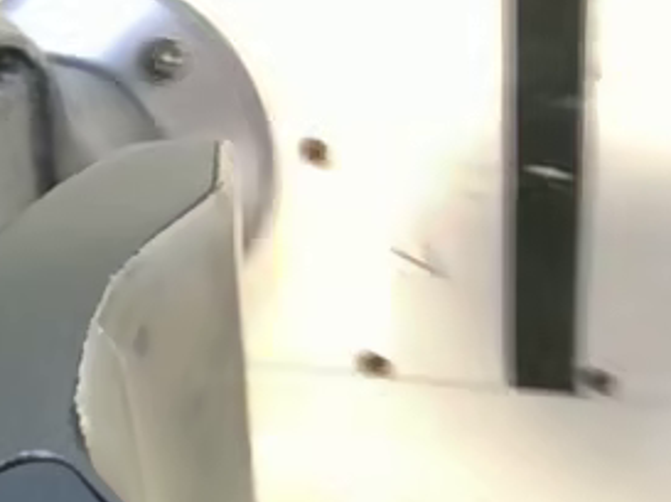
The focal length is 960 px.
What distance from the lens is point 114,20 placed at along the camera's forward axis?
0.252 m

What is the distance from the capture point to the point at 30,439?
0.240 ft

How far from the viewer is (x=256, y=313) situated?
0.301m

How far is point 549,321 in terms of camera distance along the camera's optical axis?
0.279 meters

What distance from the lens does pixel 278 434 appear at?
32.0 centimetres

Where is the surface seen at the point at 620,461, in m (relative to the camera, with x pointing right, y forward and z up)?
(0.083, 0.293, -0.062)

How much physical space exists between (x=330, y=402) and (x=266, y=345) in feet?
0.090

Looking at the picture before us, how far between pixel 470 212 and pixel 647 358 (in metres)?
0.064

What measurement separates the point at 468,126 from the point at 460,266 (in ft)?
0.137

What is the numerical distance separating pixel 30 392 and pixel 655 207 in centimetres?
21.1

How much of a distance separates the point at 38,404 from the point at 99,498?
0.011m

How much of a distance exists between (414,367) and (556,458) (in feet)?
0.166

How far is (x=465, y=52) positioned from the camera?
251mm

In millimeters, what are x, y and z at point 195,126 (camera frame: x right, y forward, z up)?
(-38, 258, 34)

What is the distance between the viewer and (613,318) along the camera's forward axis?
274mm

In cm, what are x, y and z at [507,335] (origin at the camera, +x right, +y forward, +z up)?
(4.9, 28.4, -2.4)

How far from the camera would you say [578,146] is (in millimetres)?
255

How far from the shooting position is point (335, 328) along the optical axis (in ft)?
0.972
